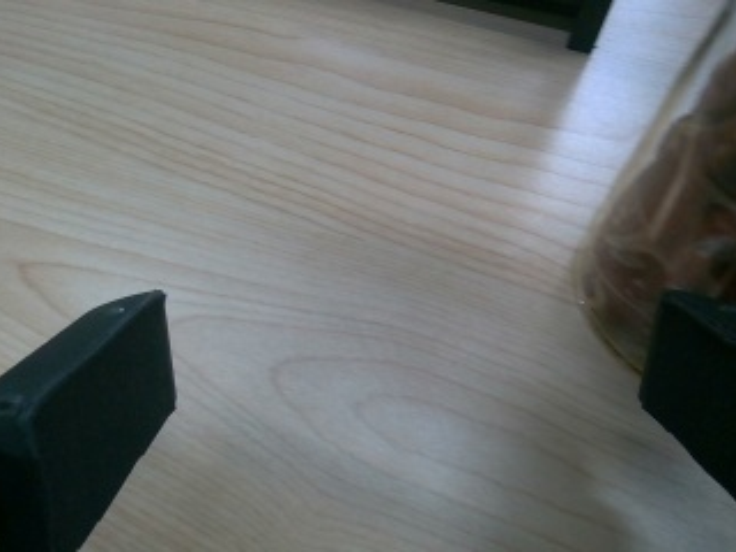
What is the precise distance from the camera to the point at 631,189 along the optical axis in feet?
0.345

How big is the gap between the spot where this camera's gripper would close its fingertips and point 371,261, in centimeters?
2.6

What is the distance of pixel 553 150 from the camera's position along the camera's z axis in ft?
0.530

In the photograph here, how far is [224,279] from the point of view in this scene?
0.131 m

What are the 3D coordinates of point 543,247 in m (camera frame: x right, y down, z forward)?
(0.049, -0.008, 0.139)

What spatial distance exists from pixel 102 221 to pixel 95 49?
0.301 feet

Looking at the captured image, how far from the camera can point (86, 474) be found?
0.208 ft

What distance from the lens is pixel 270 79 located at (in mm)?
181

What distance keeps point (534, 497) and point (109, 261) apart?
11.9cm

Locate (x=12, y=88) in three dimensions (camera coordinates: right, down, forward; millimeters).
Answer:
(-126, -67, 175)

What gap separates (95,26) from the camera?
0.653 ft

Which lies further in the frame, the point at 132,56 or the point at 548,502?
the point at 132,56

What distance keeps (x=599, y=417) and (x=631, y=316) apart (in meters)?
0.024

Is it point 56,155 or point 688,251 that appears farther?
point 56,155

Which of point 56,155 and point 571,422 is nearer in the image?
point 571,422

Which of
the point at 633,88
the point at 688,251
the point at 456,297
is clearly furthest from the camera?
the point at 633,88

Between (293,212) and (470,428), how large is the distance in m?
0.076

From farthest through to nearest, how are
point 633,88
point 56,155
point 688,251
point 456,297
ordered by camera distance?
point 633,88, point 56,155, point 456,297, point 688,251

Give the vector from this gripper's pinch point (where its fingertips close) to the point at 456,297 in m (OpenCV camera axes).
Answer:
(0.015, -0.001, 0.017)

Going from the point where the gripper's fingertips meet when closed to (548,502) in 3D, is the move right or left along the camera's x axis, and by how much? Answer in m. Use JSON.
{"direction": "right", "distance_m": 0.029}

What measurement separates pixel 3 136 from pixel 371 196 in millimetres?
122

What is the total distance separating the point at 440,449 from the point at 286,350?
1.65 inches

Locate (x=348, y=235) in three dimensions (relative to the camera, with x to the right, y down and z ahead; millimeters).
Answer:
(-5, -11, 140)

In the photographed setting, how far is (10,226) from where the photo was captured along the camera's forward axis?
0.140 meters

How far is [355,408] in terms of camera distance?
11.2cm

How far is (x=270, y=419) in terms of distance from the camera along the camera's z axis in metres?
0.110

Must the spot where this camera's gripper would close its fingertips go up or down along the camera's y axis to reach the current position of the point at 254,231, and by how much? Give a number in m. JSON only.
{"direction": "up", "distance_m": 0.019}
